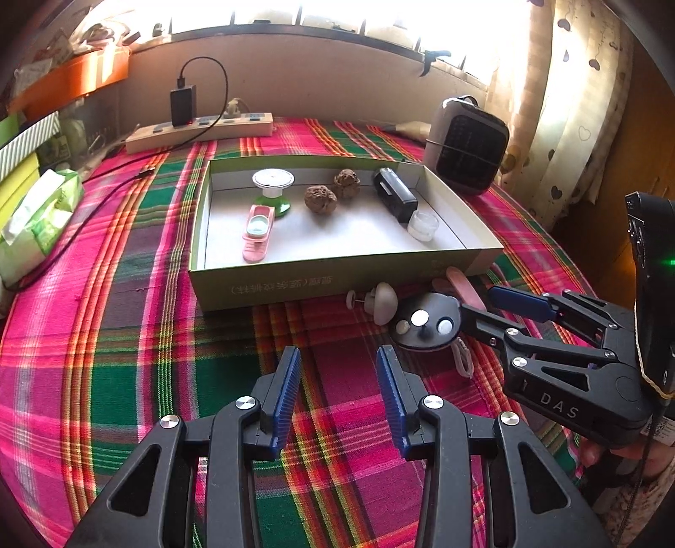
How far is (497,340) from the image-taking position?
12.4 cm

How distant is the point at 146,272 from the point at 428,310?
19.5cm

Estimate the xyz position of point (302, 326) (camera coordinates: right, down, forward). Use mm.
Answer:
(-21, 24, 151)

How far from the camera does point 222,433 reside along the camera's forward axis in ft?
0.202

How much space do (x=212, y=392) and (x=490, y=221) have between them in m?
0.361

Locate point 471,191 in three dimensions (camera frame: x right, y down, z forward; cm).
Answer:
(19.7, -14.0, 32.7)

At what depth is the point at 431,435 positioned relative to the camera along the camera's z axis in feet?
0.218

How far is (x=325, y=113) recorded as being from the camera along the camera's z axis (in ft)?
1.594

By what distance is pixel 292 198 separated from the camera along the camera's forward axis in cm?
23.2

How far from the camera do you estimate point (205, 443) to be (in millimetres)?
63

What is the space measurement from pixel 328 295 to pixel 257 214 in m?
0.078

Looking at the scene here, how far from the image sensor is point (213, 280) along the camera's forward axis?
0.409ft

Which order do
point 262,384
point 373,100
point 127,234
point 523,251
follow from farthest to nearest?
1. point 373,100
2. point 523,251
3. point 127,234
4. point 262,384

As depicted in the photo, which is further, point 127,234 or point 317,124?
point 317,124

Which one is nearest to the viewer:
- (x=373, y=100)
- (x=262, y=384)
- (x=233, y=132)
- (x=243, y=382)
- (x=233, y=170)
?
(x=262, y=384)

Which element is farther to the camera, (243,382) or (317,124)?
(317,124)

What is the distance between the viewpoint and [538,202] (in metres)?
0.691

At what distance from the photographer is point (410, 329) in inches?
5.82

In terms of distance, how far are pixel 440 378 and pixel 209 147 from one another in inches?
15.41

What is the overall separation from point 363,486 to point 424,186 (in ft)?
0.973

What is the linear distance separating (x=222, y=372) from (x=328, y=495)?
3.27 inches

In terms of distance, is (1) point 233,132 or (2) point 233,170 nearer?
(2) point 233,170

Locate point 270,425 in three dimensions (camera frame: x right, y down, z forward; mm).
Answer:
(-21, 43, 71)
